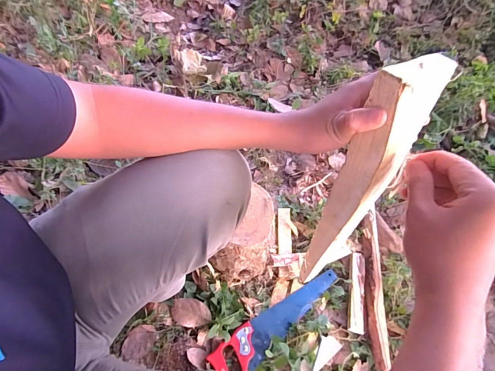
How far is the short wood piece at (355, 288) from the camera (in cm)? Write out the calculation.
Endpoints: (356, 252), (355, 333)
Actual size ≈ 21.9 cm
Apparent size = sqrt((356 - 355)^2 + (333 - 252)^2) = 81 px
Focal length ≈ 300 px
Distance = focal length * actual size / apparent size = 300 * 21.9 / 81 = 81.1 cm
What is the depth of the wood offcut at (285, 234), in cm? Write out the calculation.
Endpoints: (281, 208), (284, 254)
Actual size ≈ 13.6 cm
Apparent size = sqrt((284 - 281)^2 + (254 - 208)^2) = 46 px
Distance = focal length * actual size / apparent size = 300 * 13.6 / 46 = 88.7 cm
